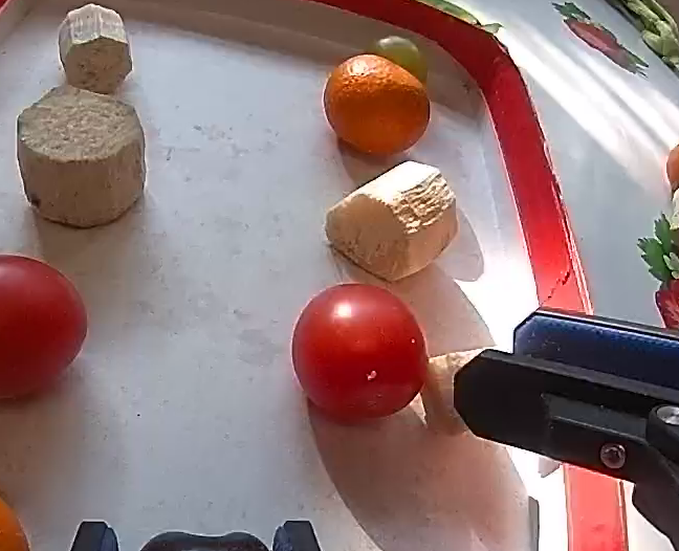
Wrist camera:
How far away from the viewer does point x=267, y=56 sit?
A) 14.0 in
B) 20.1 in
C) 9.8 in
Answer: C
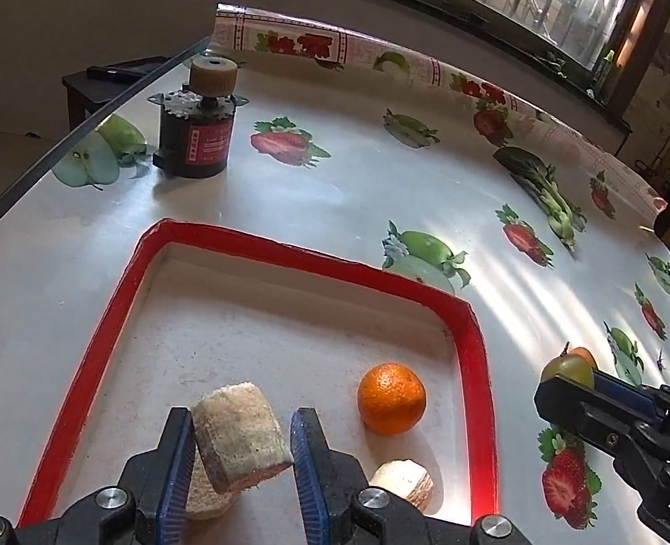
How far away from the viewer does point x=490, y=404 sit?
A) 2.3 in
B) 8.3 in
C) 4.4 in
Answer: B
